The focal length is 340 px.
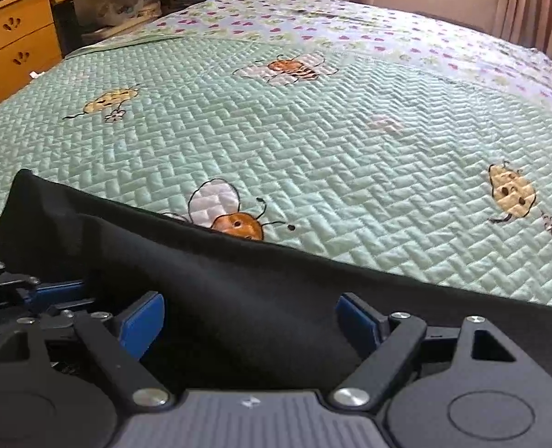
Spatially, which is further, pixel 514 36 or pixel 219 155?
pixel 514 36

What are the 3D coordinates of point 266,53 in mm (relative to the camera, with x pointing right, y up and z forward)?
(-16, 357, 659)

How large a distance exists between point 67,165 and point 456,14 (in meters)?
2.301

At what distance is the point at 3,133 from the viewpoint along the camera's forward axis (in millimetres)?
454

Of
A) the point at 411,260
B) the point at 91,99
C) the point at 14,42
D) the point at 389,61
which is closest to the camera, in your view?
the point at 411,260

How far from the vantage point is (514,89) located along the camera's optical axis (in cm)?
63.6

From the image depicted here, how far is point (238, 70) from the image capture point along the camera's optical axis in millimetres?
587

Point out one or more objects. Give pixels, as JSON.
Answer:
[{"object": "garment", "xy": [297, 284]}]

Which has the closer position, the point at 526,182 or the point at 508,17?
the point at 526,182

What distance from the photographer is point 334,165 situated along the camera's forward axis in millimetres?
387

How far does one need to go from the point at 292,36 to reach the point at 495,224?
673 mm

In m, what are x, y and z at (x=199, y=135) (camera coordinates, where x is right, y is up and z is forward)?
(-0.098, 0.114, 0.425)

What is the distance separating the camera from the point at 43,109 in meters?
0.504

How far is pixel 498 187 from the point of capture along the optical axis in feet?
1.205

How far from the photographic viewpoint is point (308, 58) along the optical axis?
2.086ft

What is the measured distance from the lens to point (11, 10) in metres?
0.830

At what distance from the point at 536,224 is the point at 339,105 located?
1.063 ft

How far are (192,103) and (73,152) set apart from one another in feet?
0.628
